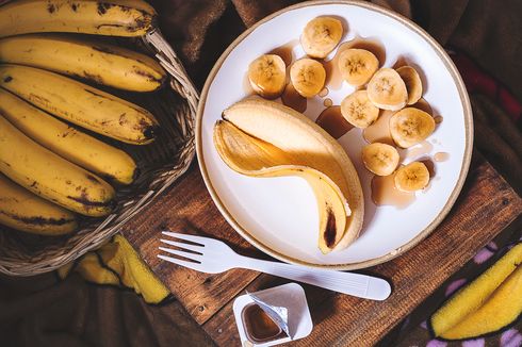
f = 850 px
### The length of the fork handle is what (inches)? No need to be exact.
4 inches

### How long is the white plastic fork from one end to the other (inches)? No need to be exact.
7 inches

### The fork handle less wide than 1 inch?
yes

